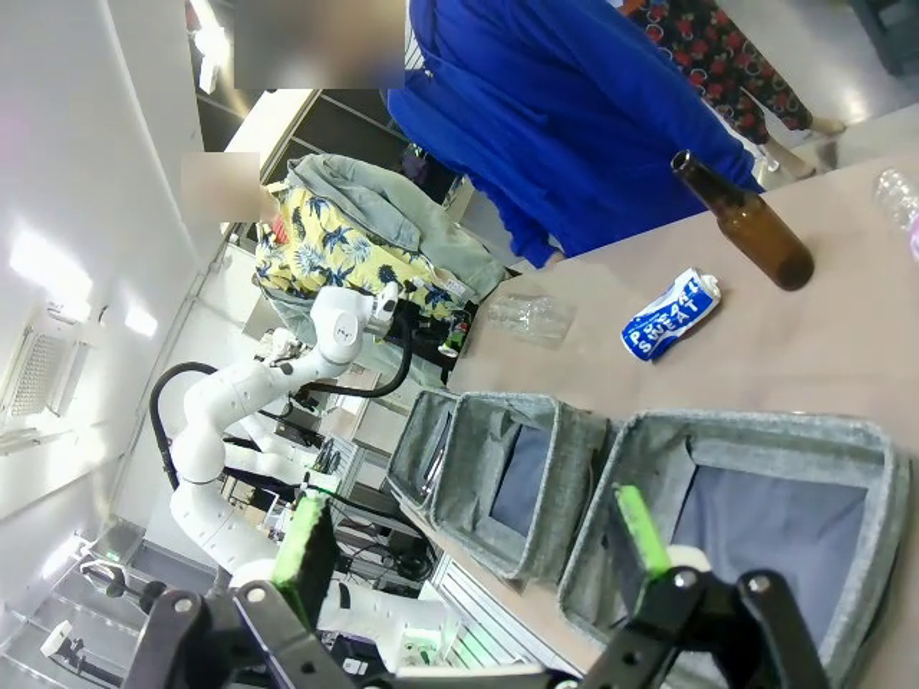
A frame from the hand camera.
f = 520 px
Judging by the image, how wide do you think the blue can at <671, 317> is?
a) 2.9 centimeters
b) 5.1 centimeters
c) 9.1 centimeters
b) 5.1 centimeters
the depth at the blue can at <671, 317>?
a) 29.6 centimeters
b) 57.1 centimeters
b) 57.1 centimeters
